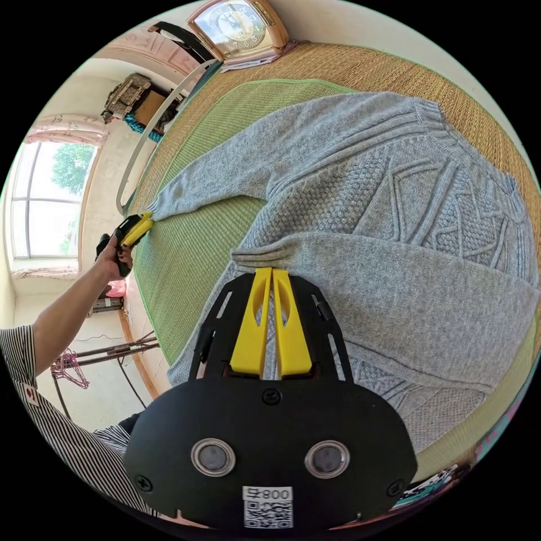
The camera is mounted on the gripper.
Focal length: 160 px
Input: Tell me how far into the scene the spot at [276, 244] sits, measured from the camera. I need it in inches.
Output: 6.2 inches
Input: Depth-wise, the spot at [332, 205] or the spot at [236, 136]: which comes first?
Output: the spot at [332, 205]
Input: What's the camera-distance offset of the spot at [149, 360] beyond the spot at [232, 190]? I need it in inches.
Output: 62.5 inches
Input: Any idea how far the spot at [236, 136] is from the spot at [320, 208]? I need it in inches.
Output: 8.1 inches
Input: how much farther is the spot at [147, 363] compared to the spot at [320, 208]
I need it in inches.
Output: 67.6 inches
